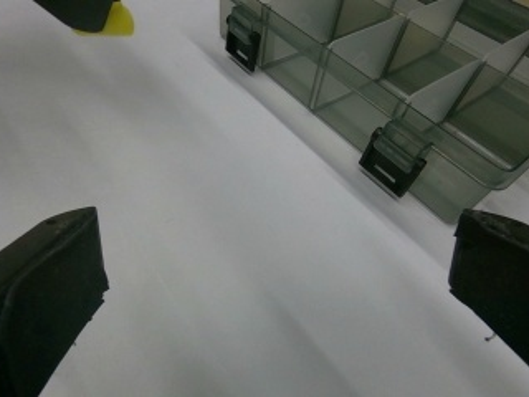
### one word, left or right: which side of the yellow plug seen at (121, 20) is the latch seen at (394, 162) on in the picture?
Right

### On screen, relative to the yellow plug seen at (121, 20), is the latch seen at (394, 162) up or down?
Down

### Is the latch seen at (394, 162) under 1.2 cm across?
No

